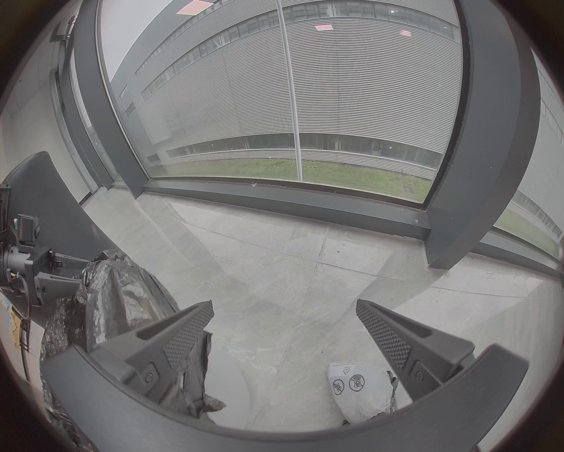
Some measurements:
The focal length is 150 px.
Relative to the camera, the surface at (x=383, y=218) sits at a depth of 32 cm.
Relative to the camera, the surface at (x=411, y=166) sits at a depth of 28 cm.
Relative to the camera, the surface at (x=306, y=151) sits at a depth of 37 cm.
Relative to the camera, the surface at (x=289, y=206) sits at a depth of 42 cm.
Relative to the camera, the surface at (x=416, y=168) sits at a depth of 28 cm.
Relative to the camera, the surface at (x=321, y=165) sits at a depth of 38 cm.
